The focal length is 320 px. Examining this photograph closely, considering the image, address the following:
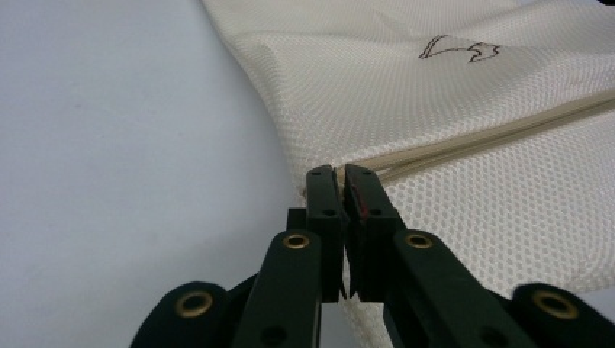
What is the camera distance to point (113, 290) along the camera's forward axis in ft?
0.54

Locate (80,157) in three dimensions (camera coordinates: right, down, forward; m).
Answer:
(-0.150, -0.011, 0.206)

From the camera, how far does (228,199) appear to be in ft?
0.66

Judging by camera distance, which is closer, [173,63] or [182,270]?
[182,270]

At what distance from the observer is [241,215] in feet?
0.64

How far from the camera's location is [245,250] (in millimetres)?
184

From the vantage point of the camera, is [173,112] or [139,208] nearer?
[139,208]

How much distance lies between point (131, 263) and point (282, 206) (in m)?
0.09

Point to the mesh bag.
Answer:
(448, 109)

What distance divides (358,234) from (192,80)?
0.23 m

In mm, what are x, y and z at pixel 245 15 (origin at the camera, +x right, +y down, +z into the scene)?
(-61, -157, 309)

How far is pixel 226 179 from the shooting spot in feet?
0.69

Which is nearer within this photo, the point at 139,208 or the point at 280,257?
the point at 280,257

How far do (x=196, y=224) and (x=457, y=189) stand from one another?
0.488 ft

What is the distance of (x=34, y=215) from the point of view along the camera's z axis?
0.593 ft

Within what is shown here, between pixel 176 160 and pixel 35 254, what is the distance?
3.55 inches

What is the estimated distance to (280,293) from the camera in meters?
0.06

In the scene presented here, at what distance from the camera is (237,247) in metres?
0.18
